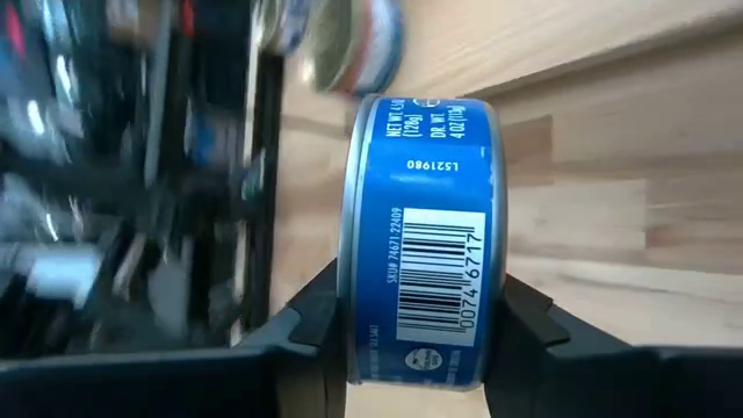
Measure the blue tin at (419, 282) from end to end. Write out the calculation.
Physical size ≈ 6.9 cm
Opposite edges: (415, 385), (428, 100)
Size in the image = √((428 - 415)² + (385 - 100)²) = 285 px
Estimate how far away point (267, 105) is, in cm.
61.1
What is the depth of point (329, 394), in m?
0.069
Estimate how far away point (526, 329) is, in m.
0.067
